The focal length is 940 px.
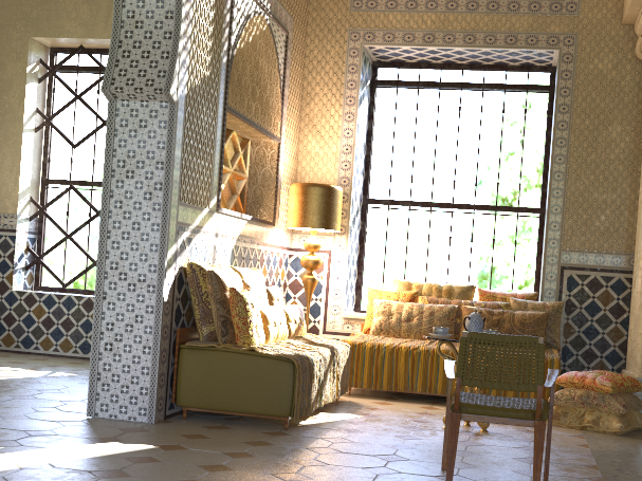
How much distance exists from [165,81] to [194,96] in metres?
0.67

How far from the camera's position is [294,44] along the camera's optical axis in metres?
13.4

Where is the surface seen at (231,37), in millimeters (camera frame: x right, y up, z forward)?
(-998, 2253, 10592)

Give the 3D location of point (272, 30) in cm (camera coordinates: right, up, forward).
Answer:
(-63, 271, 1228)

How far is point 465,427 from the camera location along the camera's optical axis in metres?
10.2

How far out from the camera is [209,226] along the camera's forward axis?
10311mm

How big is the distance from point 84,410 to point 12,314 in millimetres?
5884

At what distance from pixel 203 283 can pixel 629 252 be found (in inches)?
252

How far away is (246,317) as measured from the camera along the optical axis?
9.41 m

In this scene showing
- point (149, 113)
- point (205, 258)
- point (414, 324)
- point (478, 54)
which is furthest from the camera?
point (478, 54)

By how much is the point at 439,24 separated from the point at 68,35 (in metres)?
5.77

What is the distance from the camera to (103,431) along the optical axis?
27.5 feet

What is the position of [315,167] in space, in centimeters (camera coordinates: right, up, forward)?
(-8, 107, 1392)

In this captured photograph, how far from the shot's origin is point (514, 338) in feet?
22.7

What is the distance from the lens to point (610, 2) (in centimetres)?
1317

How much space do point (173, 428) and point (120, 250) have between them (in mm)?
1805

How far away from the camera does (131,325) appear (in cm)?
906

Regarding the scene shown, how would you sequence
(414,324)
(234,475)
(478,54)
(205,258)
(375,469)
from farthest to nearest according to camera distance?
(478,54) > (414,324) > (205,258) > (375,469) > (234,475)

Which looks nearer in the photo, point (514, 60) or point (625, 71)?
point (625, 71)

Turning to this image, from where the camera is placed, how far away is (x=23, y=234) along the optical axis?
15.1 metres

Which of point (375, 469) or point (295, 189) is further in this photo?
point (295, 189)

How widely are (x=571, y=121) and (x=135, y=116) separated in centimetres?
667

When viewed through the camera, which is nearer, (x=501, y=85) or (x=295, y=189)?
(x=295, y=189)
